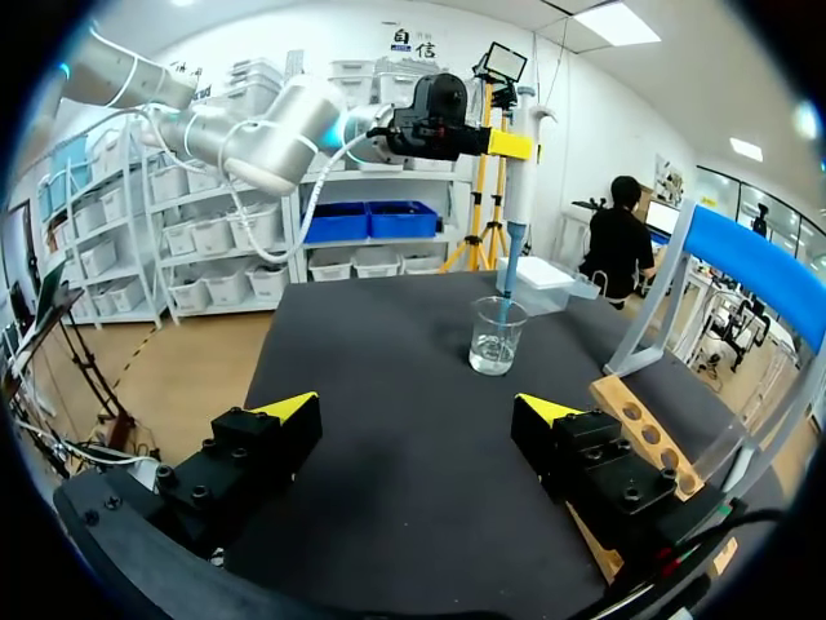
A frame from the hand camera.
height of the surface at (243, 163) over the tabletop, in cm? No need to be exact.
25 cm.

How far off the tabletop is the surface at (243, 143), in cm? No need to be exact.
28 cm.

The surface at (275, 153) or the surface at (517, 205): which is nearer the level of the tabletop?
The surface at (517, 205).

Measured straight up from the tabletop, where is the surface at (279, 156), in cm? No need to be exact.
25 cm.

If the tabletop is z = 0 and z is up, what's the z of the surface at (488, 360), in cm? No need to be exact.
2 cm.

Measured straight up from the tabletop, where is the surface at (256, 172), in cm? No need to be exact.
24 cm.

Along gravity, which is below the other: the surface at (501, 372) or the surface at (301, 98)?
The surface at (501, 372).

